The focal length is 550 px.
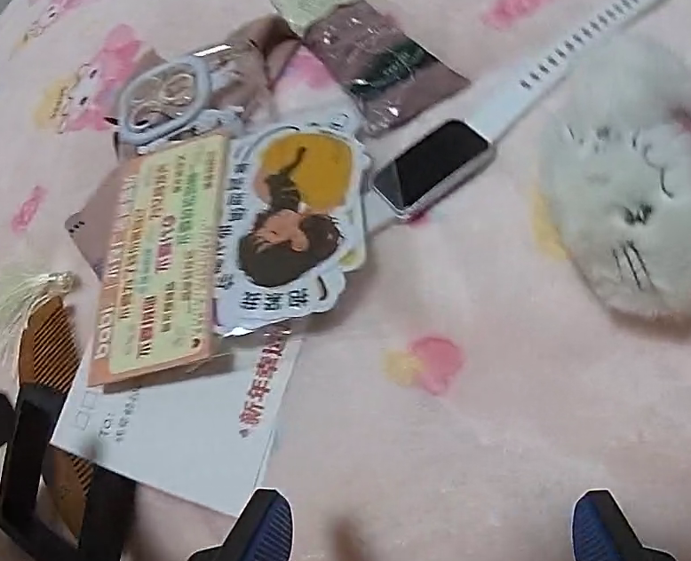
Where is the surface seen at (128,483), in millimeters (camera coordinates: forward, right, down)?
(182, -83, 71)

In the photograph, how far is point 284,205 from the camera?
0.655ft

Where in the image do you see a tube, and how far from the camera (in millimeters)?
(375, 50), 227 millimeters

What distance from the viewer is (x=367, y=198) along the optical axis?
194 millimetres

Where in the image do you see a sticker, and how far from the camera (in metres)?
[286, 218], 0.196 metres

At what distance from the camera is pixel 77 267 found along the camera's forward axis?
253 millimetres

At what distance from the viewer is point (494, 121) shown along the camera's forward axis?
0.191 meters

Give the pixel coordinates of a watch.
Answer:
(438,165)

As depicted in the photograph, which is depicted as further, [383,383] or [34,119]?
[34,119]

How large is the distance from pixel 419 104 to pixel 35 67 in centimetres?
34.2

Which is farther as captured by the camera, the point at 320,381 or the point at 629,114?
the point at 320,381

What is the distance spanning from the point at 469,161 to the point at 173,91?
0.494 ft

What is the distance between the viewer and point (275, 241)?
191 mm

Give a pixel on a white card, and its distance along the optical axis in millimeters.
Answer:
[190, 432], 170 millimeters

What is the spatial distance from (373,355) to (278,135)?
0.106m

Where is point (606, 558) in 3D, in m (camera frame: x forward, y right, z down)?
(0.081, 0.046, 0.049)

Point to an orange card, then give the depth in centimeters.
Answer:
[163,273], 19.8 centimeters

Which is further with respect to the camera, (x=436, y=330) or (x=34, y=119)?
(x=34, y=119)

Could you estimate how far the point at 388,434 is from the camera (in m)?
0.147

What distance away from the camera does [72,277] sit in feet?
0.823

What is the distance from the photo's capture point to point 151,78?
0.845 feet

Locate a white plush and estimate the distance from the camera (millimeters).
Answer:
(668, 228), 119 millimeters

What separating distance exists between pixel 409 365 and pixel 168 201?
124mm
